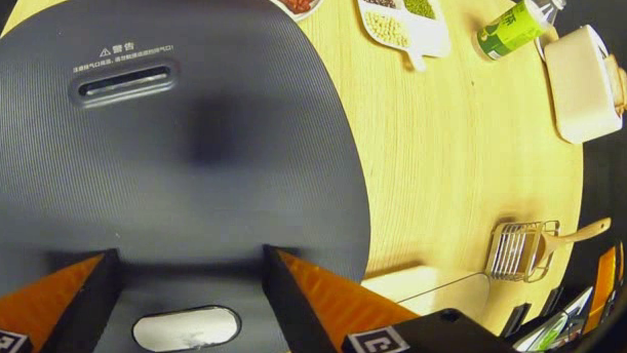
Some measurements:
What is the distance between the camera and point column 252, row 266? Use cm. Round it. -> 16
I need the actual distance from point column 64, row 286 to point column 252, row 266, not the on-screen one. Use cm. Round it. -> 9
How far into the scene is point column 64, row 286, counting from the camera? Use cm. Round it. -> 10
